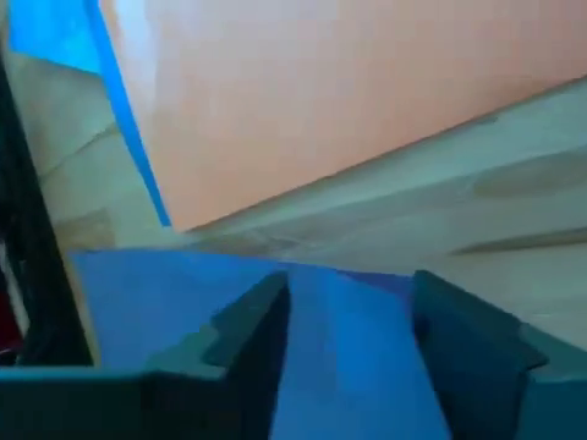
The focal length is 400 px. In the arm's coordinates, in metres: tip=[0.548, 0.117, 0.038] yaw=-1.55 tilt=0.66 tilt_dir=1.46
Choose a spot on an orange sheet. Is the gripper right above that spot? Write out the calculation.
Orange sheet: at (283, 87)
Where the gripper would land: (423, 245)
Offset right in the picture ≈ -0.066 m
Offset up in the picture ≈ 0.056 m
Picture right, in the arm's axes = (cos(yaw), sin(yaw)) = (cos(-1.55), sin(-1.55)) = (0.021, -1.000)
Picture up, in the arm's axes = (-sin(yaw), cos(yaw)) = (1.000, 0.021)
Move = offset right × picture right + offset up × picture up = -0.066 × (0.021, -1.000) + 0.056 × (1.000, 0.021) = (0.055, 0.067) m
Goal = tip + move = (0.548, 0.117) + (0.055, 0.067) = (0.603, 0.184) m
Distance to move = √(0.055² + 0.067²) = 0.087 m
Lined up (within 0.02 m)? 0.087 ≥ 0.02, so no
